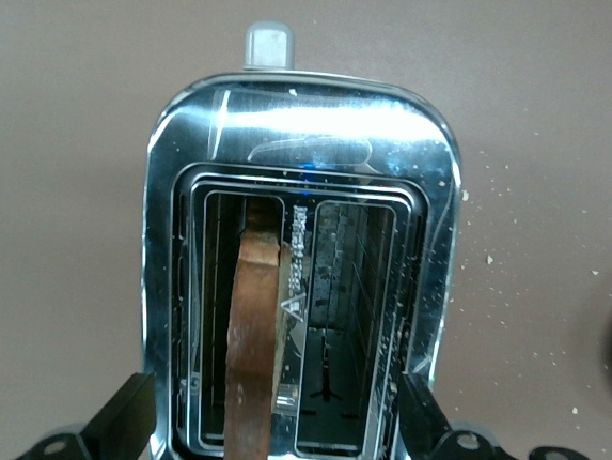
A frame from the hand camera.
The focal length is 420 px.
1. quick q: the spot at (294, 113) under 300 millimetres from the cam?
yes
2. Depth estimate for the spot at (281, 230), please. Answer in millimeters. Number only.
194
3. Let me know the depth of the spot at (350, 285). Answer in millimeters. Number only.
257
